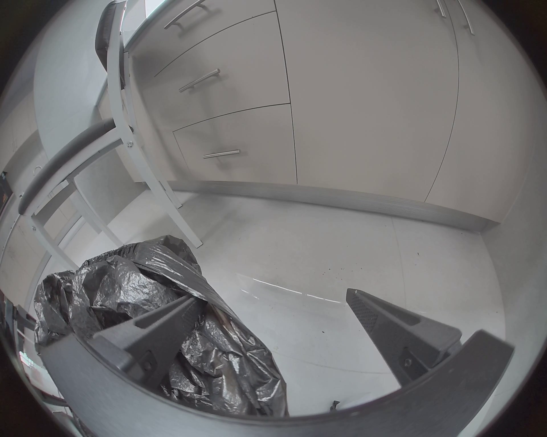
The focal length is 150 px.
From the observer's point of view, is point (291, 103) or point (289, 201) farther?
point (289, 201)

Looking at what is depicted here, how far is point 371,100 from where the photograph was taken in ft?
0.700

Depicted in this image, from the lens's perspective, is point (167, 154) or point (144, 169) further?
point (167, 154)

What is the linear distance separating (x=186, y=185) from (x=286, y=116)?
68.4 cm

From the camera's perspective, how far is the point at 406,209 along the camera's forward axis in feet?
1.284

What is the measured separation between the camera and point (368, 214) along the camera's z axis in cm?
45.8

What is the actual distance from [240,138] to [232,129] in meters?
0.035

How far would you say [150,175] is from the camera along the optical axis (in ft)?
0.908

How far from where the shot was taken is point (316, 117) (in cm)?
28.4

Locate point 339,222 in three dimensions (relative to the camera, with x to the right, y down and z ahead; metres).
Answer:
(0.213, 0.013, 0.451)

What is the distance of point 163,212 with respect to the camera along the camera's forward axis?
66.3cm

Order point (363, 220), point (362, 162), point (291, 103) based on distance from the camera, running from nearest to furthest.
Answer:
point (291, 103), point (362, 162), point (363, 220)

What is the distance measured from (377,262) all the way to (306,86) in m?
0.453

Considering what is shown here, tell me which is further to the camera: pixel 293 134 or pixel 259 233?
pixel 259 233

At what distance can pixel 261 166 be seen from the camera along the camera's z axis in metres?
0.436

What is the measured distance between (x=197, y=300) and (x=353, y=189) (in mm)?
423

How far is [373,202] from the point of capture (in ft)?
1.403

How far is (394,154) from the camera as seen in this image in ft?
0.870

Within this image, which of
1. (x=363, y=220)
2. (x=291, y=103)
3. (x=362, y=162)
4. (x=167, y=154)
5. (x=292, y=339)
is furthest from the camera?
(x=167, y=154)

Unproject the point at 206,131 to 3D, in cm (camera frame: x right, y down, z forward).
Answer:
(-21.4, -27.7, 40.5)

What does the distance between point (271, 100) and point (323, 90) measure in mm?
120

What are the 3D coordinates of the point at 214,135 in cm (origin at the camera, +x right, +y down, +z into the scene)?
(-18.3, -25.9, 40.5)

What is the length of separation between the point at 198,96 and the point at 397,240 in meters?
0.729
